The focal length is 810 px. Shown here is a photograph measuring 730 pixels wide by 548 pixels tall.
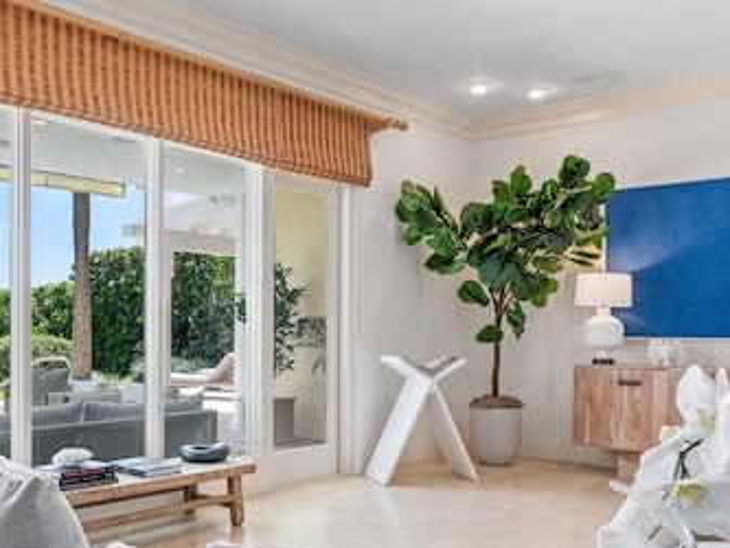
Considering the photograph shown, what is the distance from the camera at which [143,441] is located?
466 cm

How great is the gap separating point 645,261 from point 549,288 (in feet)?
2.53

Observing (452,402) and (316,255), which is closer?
(316,255)

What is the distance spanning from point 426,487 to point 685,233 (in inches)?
106

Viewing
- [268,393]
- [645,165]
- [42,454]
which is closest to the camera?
[42,454]

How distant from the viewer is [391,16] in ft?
16.2

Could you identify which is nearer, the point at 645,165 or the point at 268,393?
the point at 268,393

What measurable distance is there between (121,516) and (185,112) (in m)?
2.30

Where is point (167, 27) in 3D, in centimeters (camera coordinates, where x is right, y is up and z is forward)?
(-113, 139, 462)

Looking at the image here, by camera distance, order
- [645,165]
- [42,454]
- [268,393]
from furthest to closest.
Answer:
[645,165] → [268,393] → [42,454]

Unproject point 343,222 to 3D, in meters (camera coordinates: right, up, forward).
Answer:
(-0.18, 0.38, 6.11)

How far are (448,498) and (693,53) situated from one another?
11.0ft

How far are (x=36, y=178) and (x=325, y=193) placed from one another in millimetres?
2342

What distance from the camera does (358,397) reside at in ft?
19.9

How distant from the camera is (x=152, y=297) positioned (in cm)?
475

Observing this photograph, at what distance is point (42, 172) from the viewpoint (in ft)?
13.9

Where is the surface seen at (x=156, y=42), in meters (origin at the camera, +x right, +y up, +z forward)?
(-1.16, 1.27, 4.49)

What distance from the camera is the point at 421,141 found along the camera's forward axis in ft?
22.4

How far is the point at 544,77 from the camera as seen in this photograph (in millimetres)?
6196

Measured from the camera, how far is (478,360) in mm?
7251

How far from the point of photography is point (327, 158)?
571cm

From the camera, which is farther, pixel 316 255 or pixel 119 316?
pixel 316 255

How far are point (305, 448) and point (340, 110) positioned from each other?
242 cm
